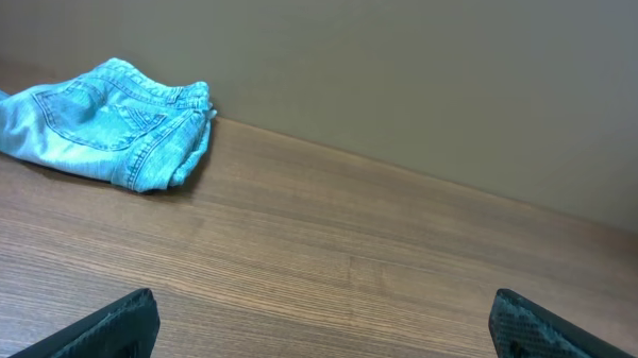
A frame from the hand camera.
farther from lens, the spot at x=172, y=275 or the spot at x=276, y=26: the spot at x=276, y=26
the spot at x=314, y=203 camera distance: 17.9 inches
the spot at x=600, y=73 camera depth: 20.9 inches
the spot at x=149, y=65 camera distance: 22.1 inches
the spot at x=489, y=202 depth value: 24.4 inches
Euclidean the spot at x=489, y=202–the spot at x=600, y=73: 10.4 inches
distance the spot at x=276, y=26 to the spot at x=149, y=65: 8.6 inches
the spot at x=314, y=203 to the spot at x=546, y=113 straight line: 16.9 inches
